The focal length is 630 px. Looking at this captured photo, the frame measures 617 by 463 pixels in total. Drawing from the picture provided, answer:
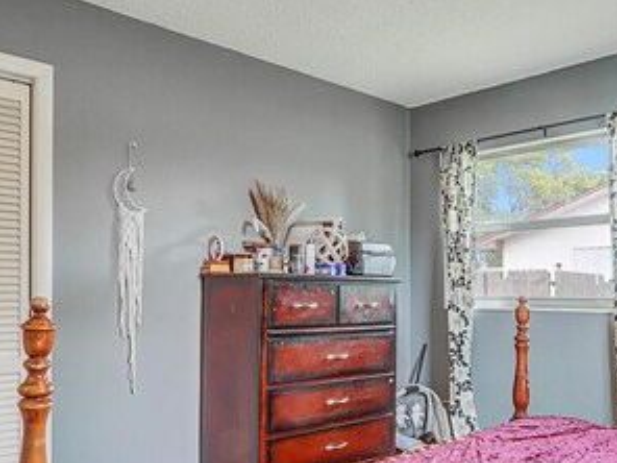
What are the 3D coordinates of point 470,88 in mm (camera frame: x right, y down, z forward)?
(1100, -955, 4320)

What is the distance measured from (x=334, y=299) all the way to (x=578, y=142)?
1892mm

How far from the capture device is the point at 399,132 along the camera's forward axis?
473 centimetres

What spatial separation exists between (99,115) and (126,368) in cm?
123

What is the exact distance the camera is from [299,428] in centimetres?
298

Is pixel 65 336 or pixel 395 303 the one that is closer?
pixel 65 336

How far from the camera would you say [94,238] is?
10.1 ft

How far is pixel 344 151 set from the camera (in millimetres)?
4307

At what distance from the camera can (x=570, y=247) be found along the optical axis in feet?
12.6

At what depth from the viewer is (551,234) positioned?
396 cm

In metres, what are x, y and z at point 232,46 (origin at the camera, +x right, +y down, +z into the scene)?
(-0.42, -1.03, 3.65)

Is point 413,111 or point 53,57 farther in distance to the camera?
point 413,111

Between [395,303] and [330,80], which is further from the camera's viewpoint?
[330,80]

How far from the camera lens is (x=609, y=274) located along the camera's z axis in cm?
364

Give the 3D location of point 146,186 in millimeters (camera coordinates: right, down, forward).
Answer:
(-817, -219, 3268)

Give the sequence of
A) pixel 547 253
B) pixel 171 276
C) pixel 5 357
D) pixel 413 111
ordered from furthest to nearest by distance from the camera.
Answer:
pixel 413 111
pixel 547 253
pixel 171 276
pixel 5 357

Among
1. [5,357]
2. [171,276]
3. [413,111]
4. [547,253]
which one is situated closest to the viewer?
[5,357]

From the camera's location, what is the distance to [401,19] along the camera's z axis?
322cm

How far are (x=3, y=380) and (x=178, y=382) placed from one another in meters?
0.86

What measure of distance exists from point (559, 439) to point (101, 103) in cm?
252

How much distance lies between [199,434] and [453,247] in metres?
2.09

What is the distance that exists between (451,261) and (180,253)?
6.21ft

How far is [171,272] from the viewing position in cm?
334
